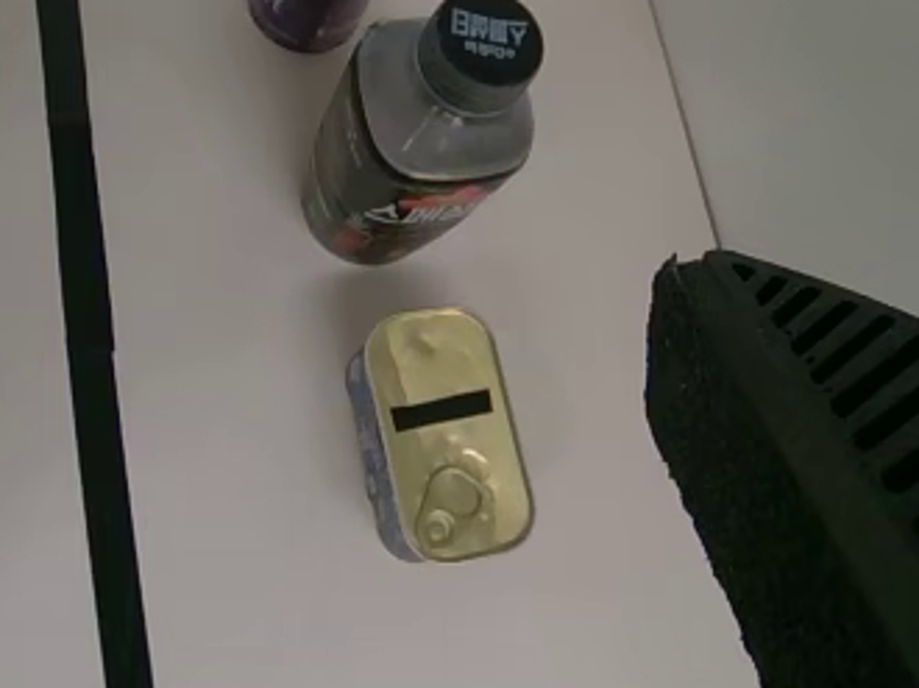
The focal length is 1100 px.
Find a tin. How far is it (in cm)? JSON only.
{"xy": [444, 435], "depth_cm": 43.9}
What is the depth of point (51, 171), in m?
0.483
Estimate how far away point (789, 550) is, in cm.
8.0
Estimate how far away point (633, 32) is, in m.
0.588
